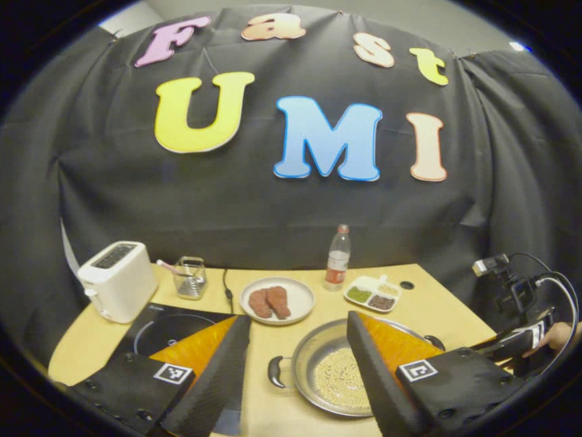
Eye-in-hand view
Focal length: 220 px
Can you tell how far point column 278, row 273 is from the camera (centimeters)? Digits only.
73.7

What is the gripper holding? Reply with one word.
Nothing

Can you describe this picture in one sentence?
Open gripper jaws reach over a pale wooden table set with a toaster, a plate of brown meat-like pieces, a bottle, a divided dish and a metal pan, in front of a black cloth with colourful letters on it.

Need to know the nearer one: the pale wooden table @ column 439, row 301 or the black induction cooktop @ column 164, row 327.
black induction cooktop

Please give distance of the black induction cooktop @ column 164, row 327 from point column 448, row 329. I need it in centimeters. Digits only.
71.5

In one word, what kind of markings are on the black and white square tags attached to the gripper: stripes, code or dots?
Code

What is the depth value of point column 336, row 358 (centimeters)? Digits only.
34.9

